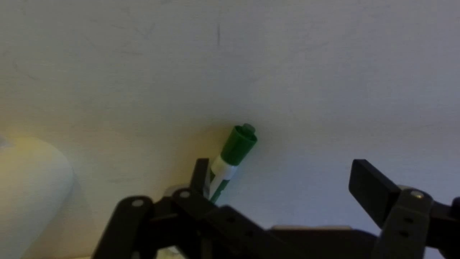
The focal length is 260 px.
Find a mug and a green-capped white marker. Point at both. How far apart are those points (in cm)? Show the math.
Mug: at (32, 194), depth ≈ 17.0 cm
Green-capped white marker: at (235, 148), depth ≈ 18.0 cm
Difference across the image ≈ 13.4 cm
Depth difference = 18.0 − 17.0 = 1.0 cm
Straight-line distance = √(difference across the image² + depth difference²) = √(13.4² + 1.0²) = 13.4 cm
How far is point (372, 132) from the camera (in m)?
0.183
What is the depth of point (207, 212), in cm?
9.8
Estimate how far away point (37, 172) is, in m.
0.180
